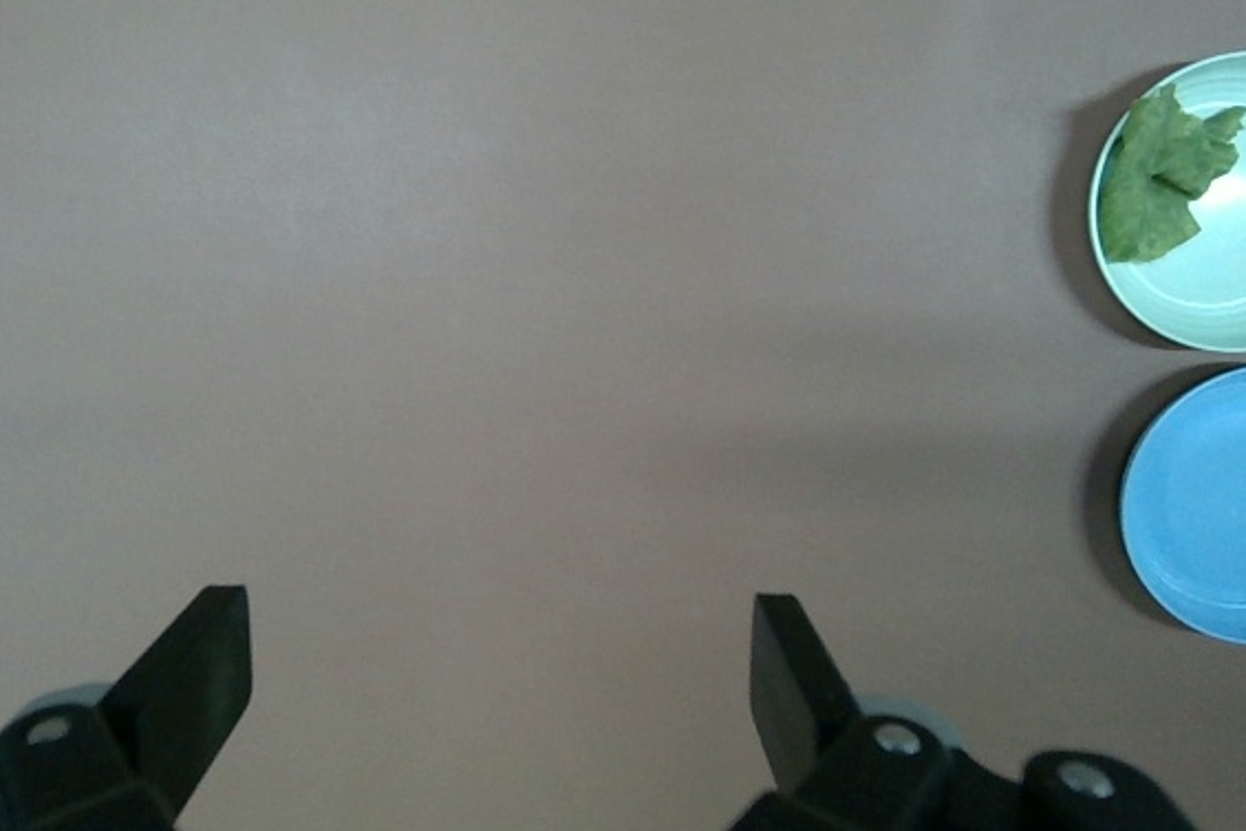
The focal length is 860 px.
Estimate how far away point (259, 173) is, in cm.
60.7
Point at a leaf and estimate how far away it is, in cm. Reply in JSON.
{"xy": [1169, 153], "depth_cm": 55.4}
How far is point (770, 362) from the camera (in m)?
0.605
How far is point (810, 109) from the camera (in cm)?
58.8
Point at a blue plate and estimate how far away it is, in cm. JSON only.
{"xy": [1189, 483], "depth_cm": 59.4}
